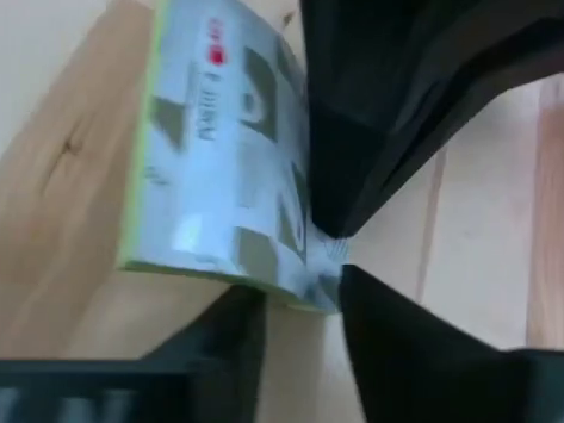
Camera distance of pixel (558, 29)?
(A) 10.3 centimeters
(B) 18.7 centimeters
A
If I'm looking through this camera, how far away is pixel (246, 389)?
(A) 9.5 centimeters
(B) 6.5 centimeters
B
Which is farther from the spot the photo was taken from, pixel (273, 324) or pixel (532, 19)?
(A) pixel (532, 19)
(B) pixel (273, 324)
B
Checking: how far is pixel (295, 384) from my camera right now?
(A) 1.2 centimeters
(B) 5.3 centimeters
(C) 11.0 centimeters
(D) 2.5 centimeters
C
Depth estimate for pixel (360, 88), please.
(A) 5.2 centimeters
(B) 33.8 centimeters
(C) 18.1 centimeters
(D) 9.7 centimeters
D
Depth estimate for pixel (76, 203), please.
(A) 10.1 centimeters
(B) 6.4 centimeters
(C) 4.0 centimeters
A
